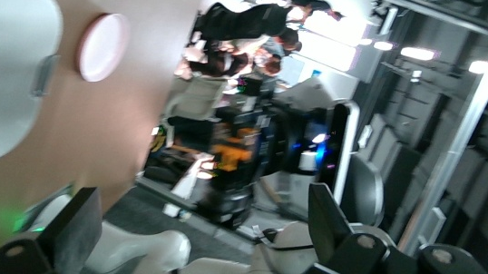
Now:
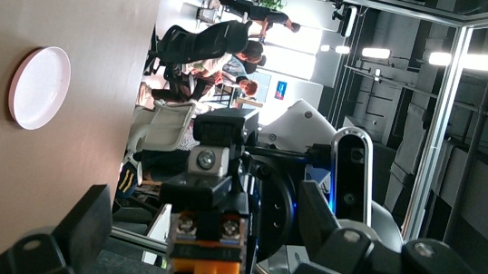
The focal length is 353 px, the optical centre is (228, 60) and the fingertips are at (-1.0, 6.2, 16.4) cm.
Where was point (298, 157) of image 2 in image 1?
[302, 114]
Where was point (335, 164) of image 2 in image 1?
[328, 123]
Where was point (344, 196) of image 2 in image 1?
[331, 144]
